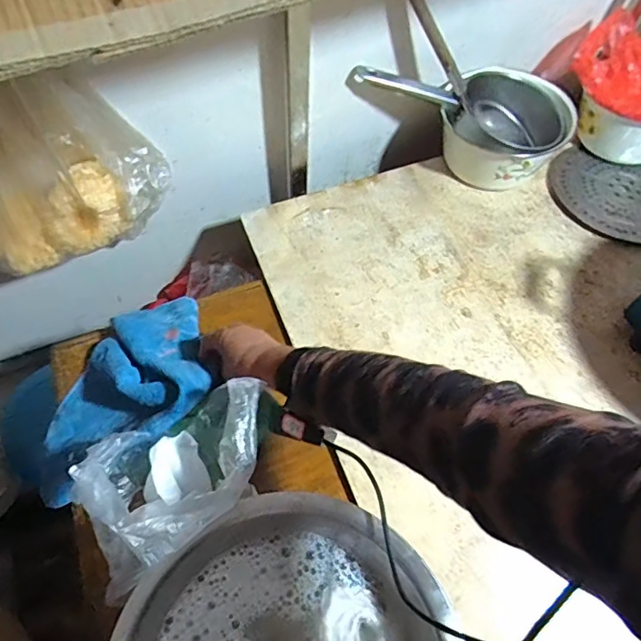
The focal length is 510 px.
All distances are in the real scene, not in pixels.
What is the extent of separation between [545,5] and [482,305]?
1.686 feet

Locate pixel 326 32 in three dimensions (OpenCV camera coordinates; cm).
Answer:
(0.8, -38.0, 66.9)

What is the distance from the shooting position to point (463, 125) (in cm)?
80.8

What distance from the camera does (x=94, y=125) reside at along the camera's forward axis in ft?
2.225

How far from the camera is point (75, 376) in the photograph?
71.5 centimetres

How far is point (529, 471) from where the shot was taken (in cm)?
27.9

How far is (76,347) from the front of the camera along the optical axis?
0.727m

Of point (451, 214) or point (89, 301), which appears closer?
point (451, 214)

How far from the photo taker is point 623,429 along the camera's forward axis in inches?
10.35

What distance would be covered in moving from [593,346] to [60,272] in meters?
0.976

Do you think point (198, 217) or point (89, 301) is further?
point (89, 301)

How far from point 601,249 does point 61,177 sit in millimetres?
808

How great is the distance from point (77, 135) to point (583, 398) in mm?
761

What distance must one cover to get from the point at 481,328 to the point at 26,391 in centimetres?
91.1

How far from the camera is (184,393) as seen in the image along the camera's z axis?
0.580 meters

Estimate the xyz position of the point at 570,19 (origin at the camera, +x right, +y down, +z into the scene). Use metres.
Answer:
(0.423, -0.509, 0.856)

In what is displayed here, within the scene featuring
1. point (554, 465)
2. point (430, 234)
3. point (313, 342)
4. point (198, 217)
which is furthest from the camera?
point (198, 217)

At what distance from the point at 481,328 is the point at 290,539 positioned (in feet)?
1.300

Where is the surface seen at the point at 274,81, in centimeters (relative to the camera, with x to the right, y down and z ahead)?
(-6.8, -35.4, 74.8)

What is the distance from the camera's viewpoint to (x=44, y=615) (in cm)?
102.5

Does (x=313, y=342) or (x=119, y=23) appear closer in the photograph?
(x=119, y=23)

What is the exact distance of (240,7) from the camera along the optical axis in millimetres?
300

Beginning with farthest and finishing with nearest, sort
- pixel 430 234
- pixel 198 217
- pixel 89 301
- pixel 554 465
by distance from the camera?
pixel 89 301 > pixel 198 217 > pixel 430 234 > pixel 554 465
